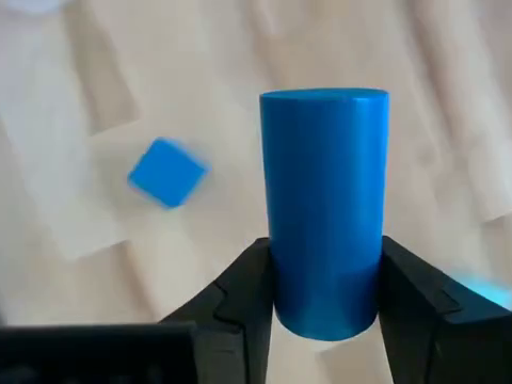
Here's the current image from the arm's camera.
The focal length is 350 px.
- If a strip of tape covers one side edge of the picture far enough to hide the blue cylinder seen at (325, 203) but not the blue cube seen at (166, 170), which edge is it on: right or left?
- Right
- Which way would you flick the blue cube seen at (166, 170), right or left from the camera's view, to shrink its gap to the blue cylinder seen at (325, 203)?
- Right
